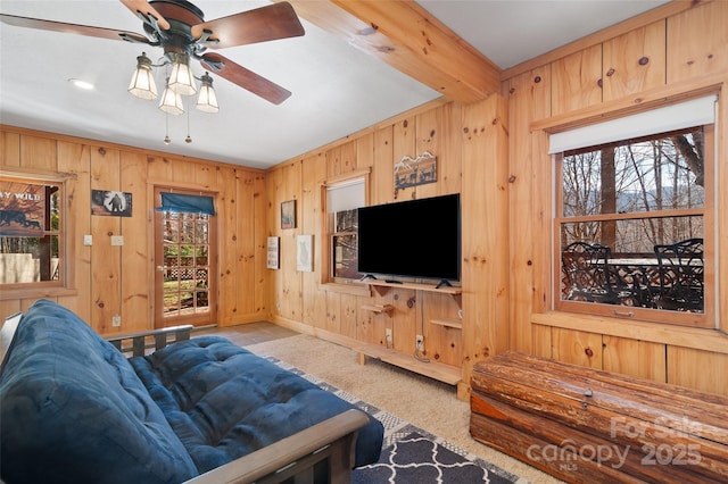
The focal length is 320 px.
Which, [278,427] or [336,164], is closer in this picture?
[278,427]

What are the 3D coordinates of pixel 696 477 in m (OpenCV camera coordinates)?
(1.35, 0.96, 1.30)

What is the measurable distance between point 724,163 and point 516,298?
4.39 feet

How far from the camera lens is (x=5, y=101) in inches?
115

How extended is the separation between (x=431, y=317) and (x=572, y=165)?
169 cm

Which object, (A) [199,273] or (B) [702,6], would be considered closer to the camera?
(B) [702,6]

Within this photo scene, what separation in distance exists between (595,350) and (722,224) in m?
0.97

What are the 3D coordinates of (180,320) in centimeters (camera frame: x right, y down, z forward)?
(-266, 115, 465)

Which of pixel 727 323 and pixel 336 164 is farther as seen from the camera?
pixel 336 164

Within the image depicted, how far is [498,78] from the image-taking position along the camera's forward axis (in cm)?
250

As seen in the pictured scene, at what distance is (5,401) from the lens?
0.65 meters

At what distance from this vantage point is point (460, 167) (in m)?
2.81

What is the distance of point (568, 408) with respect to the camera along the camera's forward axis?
1628mm

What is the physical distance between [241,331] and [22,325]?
360cm

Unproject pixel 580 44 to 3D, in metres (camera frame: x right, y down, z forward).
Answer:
(1.42, -1.30, 2.11)

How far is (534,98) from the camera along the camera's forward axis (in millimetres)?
2359

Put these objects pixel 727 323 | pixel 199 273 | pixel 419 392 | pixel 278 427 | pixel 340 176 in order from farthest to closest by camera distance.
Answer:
pixel 199 273 > pixel 340 176 > pixel 419 392 > pixel 727 323 > pixel 278 427

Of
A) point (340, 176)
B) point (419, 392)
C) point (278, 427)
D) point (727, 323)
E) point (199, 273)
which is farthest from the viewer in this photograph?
point (199, 273)

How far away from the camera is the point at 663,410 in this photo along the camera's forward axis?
1486 millimetres

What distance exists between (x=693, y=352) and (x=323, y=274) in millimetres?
3442

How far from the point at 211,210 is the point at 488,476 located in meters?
4.69

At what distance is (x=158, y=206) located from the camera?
448 centimetres

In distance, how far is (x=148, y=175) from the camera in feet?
14.3
